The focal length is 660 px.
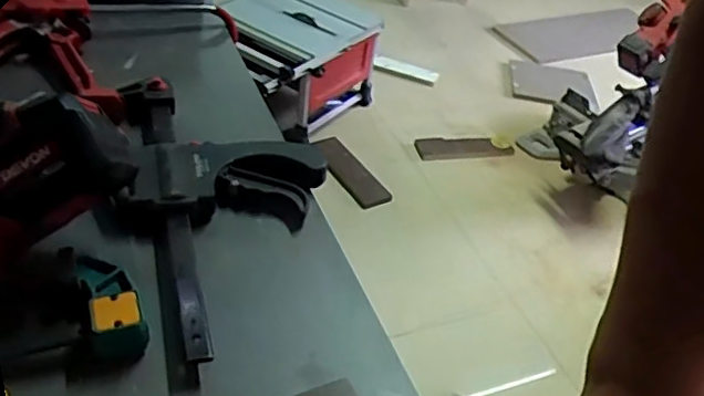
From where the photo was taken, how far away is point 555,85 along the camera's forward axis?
8.314ft

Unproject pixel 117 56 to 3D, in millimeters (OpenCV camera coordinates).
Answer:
(-247, -149, 690)

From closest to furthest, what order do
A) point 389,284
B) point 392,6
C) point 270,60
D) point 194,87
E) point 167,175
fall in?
point 167,175
point 194,87
point 389,284
point 270,60
point 392,6

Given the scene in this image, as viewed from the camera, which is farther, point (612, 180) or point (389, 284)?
point (612, 180)

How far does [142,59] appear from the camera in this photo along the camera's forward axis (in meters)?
0.699

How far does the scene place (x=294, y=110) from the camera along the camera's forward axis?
2.045 m

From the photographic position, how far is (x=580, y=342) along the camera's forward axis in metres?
1.533

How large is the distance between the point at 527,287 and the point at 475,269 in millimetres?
134

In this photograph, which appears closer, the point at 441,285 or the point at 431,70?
the point at 441,285

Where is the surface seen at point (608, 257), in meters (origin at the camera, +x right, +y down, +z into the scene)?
(0.663, 0.153, 1.694)

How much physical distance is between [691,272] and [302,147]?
317mm

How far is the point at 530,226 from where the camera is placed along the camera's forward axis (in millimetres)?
1766

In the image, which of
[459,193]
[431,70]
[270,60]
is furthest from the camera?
[431,70]

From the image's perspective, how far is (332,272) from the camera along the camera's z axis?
0.491 meters

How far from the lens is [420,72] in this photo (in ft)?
7.689

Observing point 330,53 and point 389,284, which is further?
point 330,53

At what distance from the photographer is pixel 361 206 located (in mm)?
1700

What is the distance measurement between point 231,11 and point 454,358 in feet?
3.693

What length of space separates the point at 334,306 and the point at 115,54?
0.399m

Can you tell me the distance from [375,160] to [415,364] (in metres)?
0.652

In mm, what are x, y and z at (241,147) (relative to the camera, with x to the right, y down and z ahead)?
(-94, -43, 562)

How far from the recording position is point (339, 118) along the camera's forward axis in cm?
205.7

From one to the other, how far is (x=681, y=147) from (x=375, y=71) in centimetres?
194.1
